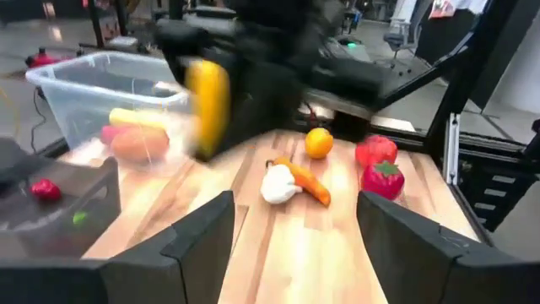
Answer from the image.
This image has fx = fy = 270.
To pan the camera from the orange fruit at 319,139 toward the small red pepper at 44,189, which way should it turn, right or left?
Left.
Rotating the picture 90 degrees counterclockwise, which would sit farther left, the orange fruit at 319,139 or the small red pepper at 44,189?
The orange fruit.
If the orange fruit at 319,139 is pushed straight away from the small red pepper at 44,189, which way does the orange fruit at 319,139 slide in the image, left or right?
Right.
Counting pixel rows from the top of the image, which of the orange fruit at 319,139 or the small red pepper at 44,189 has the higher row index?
The small red pepper.
